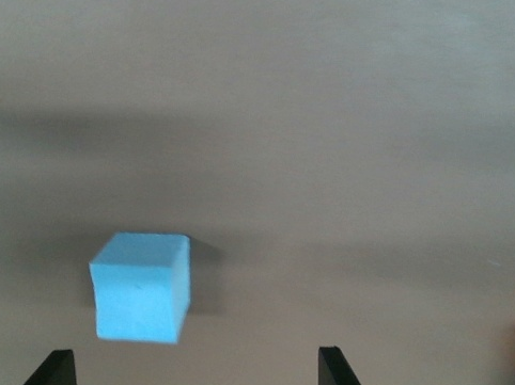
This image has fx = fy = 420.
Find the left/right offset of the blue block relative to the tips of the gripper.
Left by 1.7 inches

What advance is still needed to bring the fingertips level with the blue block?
About 4.0 inches

